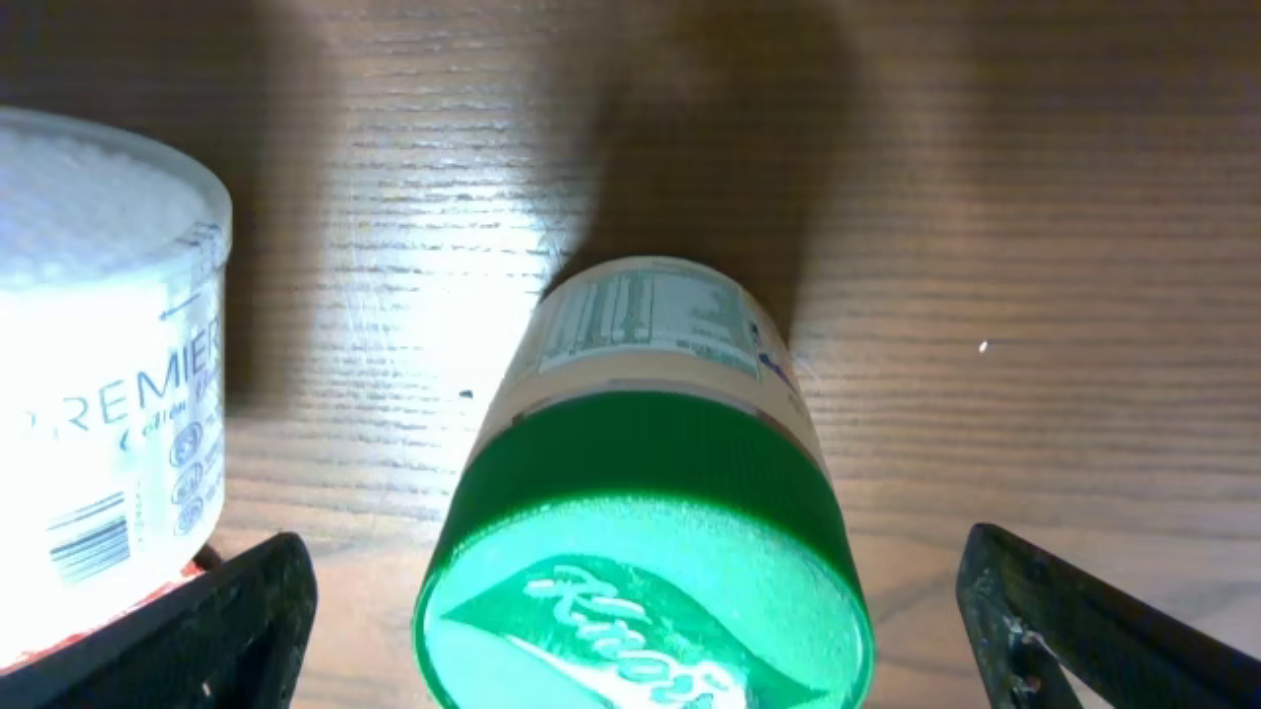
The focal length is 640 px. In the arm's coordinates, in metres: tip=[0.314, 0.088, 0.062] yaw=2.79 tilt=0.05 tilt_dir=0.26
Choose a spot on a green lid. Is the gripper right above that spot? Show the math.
Green lid: at (641, 580)
Spot straight below the gripper: (623, 586)
Gap right in the picture ≈ 0.003 m
Gap up in the picture ≈ 0.010 m
Picture right, in the arm's axes = (cos(yaw), sin(yaw)) = (cos(2.79), sin(2.79)) = (-0.939, 0.344)
Picture up, in the arm's axes = (-sin(yaw), cos(yaw)) = (-0.344, -0.939)
Move = gap right × picture right + gap up × picture up = 0.003 × (-0.939, 0.344) + 0.010 × (-0.344, -0.939) = (-0.006, -0.008) m
Target = tip + move = (0.314, 0.088) + (-0.006, -0.008) = (0.308, 0.080) m
Length of the move = √((-0.006)² + (-0.008)²) = 0.010 m
Lined up (within 0.02 m)? 0.010 < 0.02, so yes
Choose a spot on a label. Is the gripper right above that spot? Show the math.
Label: at (651, 323)
Spot straight below the gripper: (623, 586)
Gap right in the picture ≈ 0.004 m
Gap up in the picture ≈ 0.027 m
Picture right, in the arm's axes = (cos(yaw), sin(yaw)) = (cos(2.79), sin(2.79)) = (-0.939, 0.344)
Picture up, in the arm's axes = (-sin(yaw), cos(yaw)) = (-0.344, -0.939)
Move = gap right × picture right + gap up × picture up = 0.004 × (-0.939, 0.344) + 0.027 × (-0.344, -0.939) = (-0.013, -0.024) m
Target = tip + move = (0.314, 0.088) + (-0.013, -0.024) = (0.301, 0.064) m
Length of the move = √((-0.013)² + (-0.024)²) = 0.027 m
Lined up (within 0.02 m)? 0.027 ≥ 0.02, so no
